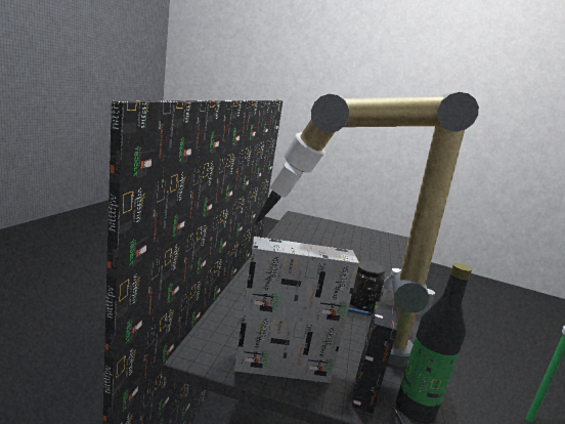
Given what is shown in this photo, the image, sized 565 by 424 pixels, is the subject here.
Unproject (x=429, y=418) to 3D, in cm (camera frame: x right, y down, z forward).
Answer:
(26.9, 37.8, 75.0)

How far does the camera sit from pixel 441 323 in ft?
2.31

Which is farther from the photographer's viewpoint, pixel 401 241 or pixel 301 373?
pixel 401 241

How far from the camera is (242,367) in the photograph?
79.4 cm

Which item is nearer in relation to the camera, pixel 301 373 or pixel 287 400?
pixel 287 400

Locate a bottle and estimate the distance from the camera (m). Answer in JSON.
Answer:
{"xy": [435, 351], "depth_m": 0.710}

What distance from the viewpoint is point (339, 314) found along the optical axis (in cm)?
76.5

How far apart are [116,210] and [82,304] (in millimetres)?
1584

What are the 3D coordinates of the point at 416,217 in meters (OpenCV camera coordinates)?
(0.271, 0.011, 0.837)

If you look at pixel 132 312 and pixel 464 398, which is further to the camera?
pixel 464 398

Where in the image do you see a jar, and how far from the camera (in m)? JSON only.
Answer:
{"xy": [367, 285], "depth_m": 1.093}

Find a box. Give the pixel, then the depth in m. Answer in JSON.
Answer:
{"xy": [375, 356], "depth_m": 0.722}

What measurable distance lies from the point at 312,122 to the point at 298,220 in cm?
102.1

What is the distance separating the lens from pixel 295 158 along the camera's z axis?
2.628 feet

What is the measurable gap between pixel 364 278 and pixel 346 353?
0.24 m

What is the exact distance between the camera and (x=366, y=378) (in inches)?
29.00

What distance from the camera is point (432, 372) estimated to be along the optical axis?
28.35 inches

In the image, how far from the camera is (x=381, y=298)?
3.630ft

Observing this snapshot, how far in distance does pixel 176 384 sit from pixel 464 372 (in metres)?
1.50

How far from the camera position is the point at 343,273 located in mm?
740
